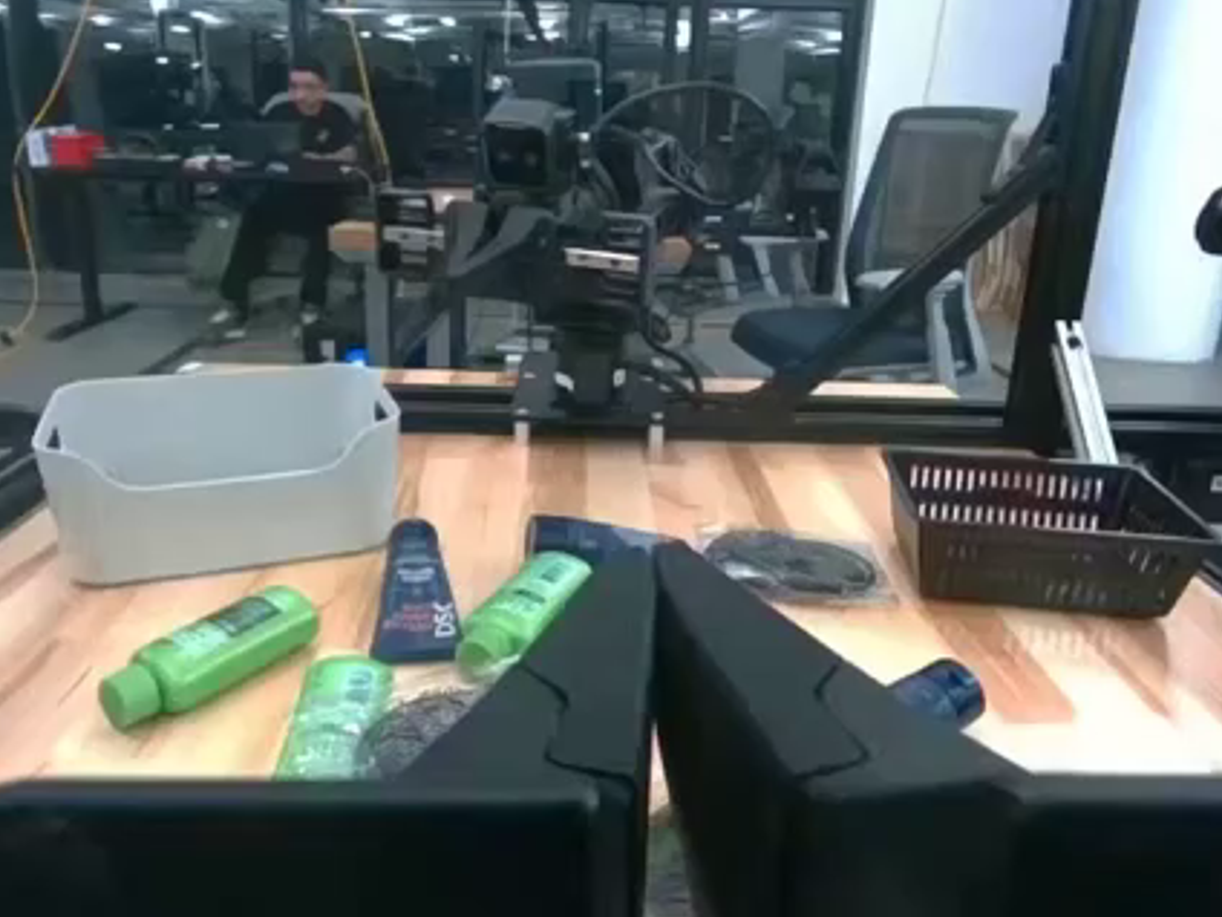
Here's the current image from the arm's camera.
Does the green bottle at pixel (x=203, y=658) exceed the width that fits between gripper fingers opened to 0.02m?
[A] Yes
[B] No
A
What camera-frame translation would place the green bottle at pixel (x=203, y=658) exactly where the round cap at pixel (x=125, y=690) is (left/right, up/down, forward/back)?
[A] 0.025m right, 0.008m down and 0.019m back
[B] 0.025m left, 0.008m down and 0.019m back
B
